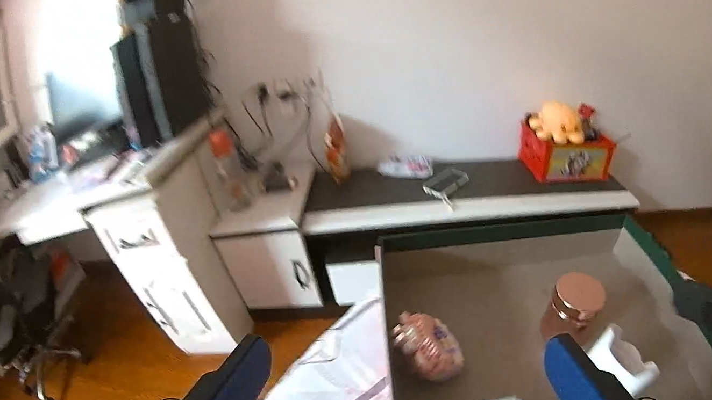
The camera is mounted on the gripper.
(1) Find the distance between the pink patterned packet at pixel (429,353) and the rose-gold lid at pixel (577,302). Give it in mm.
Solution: 120 millimetres
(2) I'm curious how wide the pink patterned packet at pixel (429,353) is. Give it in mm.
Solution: 60 millimetres
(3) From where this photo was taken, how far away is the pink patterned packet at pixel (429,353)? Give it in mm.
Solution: 216 millimetres
